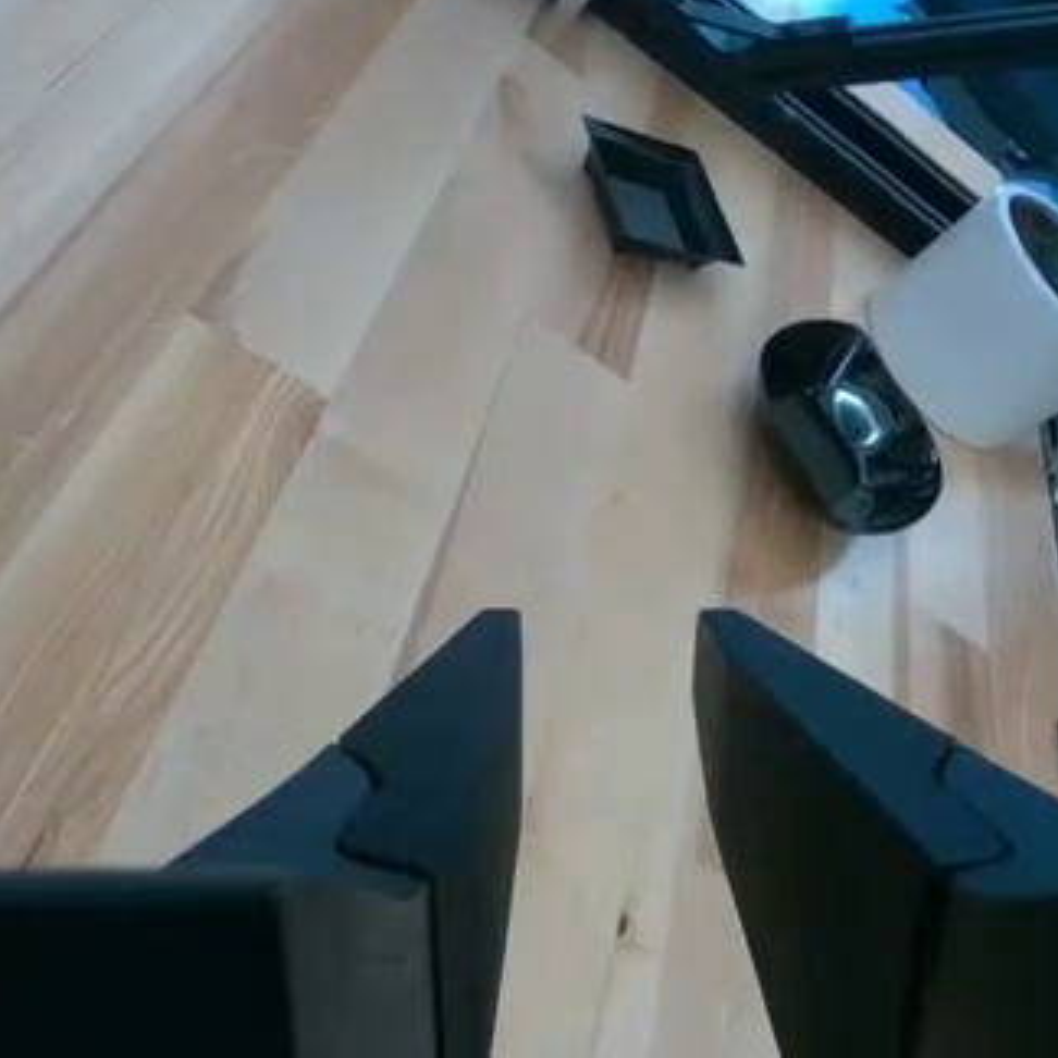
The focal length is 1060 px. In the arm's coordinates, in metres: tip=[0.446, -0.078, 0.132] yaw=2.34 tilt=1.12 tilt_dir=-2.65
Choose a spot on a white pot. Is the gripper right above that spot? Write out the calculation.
White pot: at (994, 357)
Where the gripper would land: (213, 985)
Gap right in the picture ≈ 0.270 m
Gap up in the picture ≈ 0.272 m
Picture right, in the arm's axes = (cos(yaw), sin(yaw)) = (cos(2.34), sin(2.34)) = (-0.696, 0.718)
Picture up, in the arm's axes = (-sin(yaw), cos(yaw)) = (-0.718, -0.696)
Move = gap right × picture right + gap up × picture up = 0.270 × (-0.696, 0.718) + 0.272 × (-0.718, -0.696) = (-0.383, 0.005) m
New position = tip + move = (0.446, -0.078) + (-0.383, 0.005) = (0.063, -0.073) m
Length of the move = √((-0.383)² + 0.005²) = 0.383 m
Lined up (within 0.02 m)? 0.383 ≥ 0.02, so no
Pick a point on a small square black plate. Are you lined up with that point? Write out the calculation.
Small square black plate: at (654, 191)
Where the gripper would land: (213, 985)
Gap right in the picture ≈ 0.119 m
Gap up in the picture ≈ 0.315 m
Picture right, in the arm's axes = (cos(yaw), sin(yaw)) = (cos(2.34), sin(2.34)) = (-0.696, 0.718)
Picture up, in the arm's axes = (-sin(yaw), cos(yaw)) = (-0.718, -0.696)
Move = gap right × picture right + gap up × picture up = 0.119 × (-0.696, 0.718) + 0.315 × (-0.718, -0.696) = (-0.309, -0.134) m
New position = tip + move = (0.446, -0.078) + (-0.309, -0.134) = (0.137, -0.212) m
Length of the move = √((-0.309)² + (-0.134)²) = 0.337 m
Lined up (within 0.02 m)? 0.337 ≥ 0.02, so no
